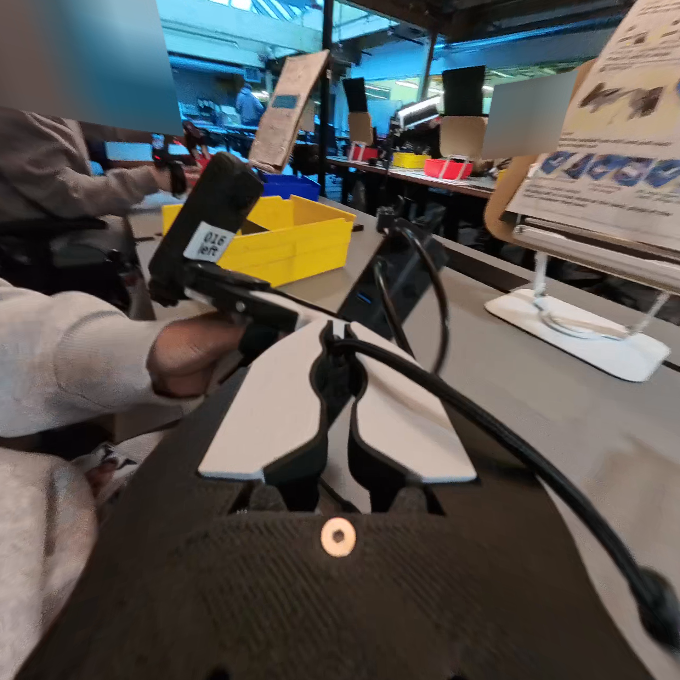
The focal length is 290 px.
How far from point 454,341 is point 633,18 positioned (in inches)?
17.46

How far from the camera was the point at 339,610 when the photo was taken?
0.042m

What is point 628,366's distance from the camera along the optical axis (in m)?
0.389

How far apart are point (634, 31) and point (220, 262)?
1.945 feet

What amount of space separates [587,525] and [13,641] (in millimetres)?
247

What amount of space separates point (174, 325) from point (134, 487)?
0.179 metres

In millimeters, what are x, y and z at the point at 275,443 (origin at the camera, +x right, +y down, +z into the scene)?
(-16, 26, 71)

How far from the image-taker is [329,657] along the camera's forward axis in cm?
3.8

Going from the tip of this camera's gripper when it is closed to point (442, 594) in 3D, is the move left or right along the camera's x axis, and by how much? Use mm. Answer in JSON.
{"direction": "right", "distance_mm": 16}

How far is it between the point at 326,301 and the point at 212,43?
703.9 centimetres

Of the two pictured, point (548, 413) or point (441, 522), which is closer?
point (441, 522)

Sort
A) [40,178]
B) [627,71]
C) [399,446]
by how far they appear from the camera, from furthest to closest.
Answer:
[40,178], [627,71], [399,446]

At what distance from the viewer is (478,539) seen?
0.051 m

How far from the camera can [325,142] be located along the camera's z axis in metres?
1.556

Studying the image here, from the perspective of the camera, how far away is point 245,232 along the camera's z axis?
589 millimetres

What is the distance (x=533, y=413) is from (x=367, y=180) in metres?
2.750

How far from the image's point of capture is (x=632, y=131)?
33.3cm

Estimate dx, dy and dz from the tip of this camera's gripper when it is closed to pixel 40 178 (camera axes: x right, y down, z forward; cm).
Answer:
(-74.4, -39.5, 56.4)

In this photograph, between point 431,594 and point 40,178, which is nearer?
point 431,594

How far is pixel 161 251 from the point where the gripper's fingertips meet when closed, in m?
0.164

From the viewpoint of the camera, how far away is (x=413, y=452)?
0.070 metres

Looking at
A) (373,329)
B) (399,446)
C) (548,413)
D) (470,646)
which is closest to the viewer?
(470,646)

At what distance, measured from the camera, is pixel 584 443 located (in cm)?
28.6

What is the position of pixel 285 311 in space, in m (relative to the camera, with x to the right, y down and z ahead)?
(-0.036, -0.019, 0.187)

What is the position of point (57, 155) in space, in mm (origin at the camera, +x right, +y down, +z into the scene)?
(-723, -472, 731)

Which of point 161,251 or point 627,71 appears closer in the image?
point 161,251

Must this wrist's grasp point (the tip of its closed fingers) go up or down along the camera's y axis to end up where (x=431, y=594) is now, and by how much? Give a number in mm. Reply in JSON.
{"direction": "down", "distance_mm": 46}
